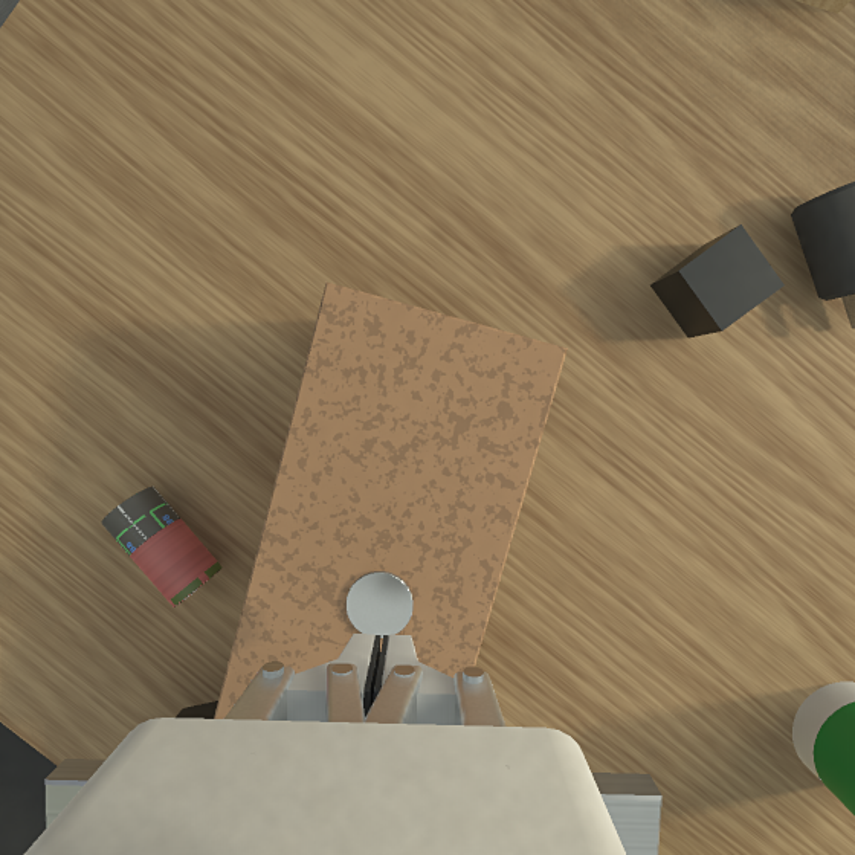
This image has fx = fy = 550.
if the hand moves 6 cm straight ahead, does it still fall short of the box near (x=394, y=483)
No
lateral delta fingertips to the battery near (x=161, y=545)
Estimate: 10.4 cm left.
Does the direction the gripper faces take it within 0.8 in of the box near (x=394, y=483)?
No
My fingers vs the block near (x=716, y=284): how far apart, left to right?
Should be 12.9 cm right.
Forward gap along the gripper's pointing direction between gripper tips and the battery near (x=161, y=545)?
9.5 cm more.
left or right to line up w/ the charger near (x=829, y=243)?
Right.
